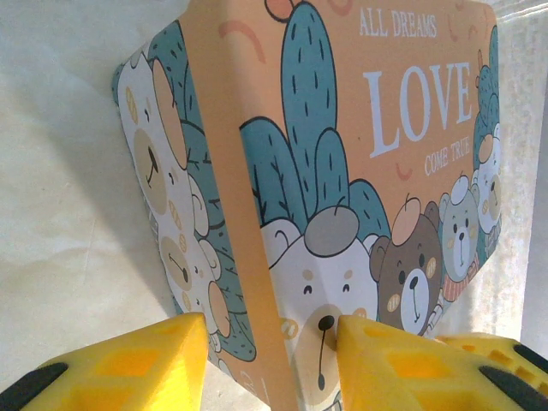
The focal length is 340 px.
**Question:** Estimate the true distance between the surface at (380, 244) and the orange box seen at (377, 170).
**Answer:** I get 2.3 cm.

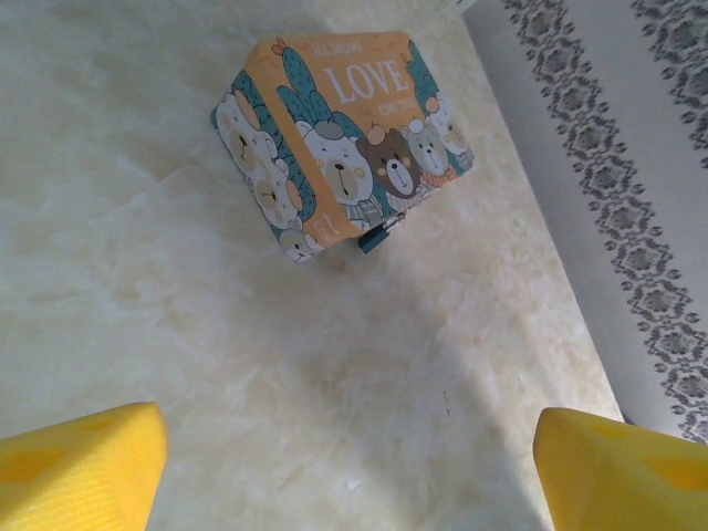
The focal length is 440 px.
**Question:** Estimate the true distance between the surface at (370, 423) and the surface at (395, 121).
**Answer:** I get 21.8 cm.

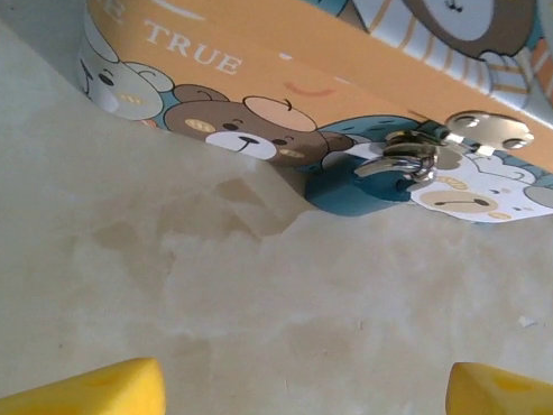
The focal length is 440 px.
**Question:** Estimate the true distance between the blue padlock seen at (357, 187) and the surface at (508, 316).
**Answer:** I get 10.7 cm.

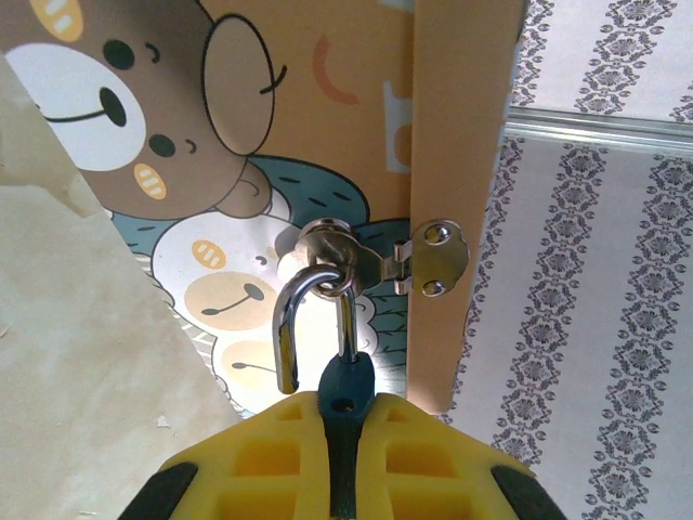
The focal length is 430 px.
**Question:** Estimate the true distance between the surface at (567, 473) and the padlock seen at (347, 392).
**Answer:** I get 67.1 cm.

